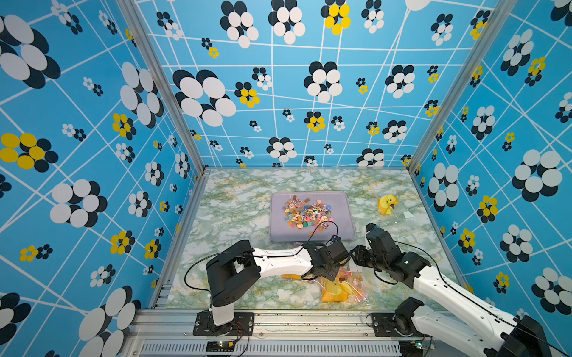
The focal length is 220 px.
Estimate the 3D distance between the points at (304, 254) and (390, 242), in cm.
25.2
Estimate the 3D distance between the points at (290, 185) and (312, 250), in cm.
56.7
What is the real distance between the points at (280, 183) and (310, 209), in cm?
24.1
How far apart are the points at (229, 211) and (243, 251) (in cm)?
61.0
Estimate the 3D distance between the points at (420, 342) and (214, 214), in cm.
93.3
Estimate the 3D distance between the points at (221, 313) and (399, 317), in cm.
51.8
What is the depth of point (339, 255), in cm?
66.2
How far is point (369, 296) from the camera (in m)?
0.80
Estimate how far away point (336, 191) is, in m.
1.13
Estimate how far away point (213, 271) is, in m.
0.49
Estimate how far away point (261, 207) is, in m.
1.07
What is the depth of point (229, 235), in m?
0.98
